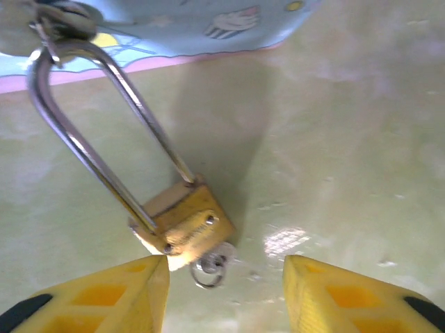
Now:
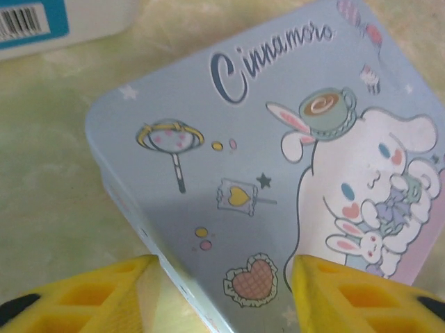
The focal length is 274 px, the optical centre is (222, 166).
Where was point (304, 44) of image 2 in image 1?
out of view
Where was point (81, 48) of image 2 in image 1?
out of view
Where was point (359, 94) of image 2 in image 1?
out of view
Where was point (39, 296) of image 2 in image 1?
on the gripper
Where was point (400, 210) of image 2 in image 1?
out of view
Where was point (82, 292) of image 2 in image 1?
on the gripper
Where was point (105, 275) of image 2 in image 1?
on the gripper
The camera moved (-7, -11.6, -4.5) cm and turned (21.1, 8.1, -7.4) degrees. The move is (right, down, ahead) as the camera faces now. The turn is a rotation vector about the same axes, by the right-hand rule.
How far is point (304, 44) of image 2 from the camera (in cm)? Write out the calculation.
In image 1: out of view, so can't triangulate
Depth ≈ 13.1 cm
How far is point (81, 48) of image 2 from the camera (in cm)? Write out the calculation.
In image 1: out of view, so can't triangulate
Depth ≈ 16.9 cm
